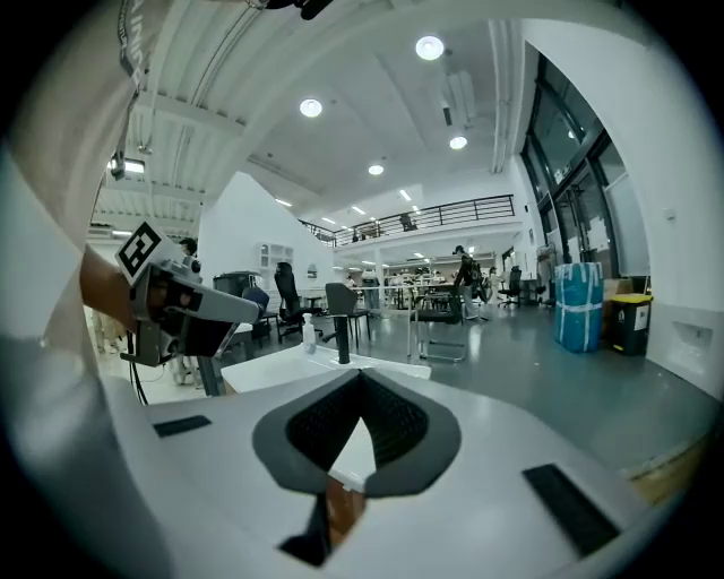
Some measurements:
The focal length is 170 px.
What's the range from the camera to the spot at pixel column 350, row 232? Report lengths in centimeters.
801.4
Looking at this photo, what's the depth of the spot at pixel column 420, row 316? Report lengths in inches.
64.1
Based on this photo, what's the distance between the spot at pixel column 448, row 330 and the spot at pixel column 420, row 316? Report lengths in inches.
52.1
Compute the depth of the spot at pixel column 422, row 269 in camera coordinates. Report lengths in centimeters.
631.7
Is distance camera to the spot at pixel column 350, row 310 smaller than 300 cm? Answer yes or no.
Yes
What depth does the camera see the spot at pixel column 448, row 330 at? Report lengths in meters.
2.547
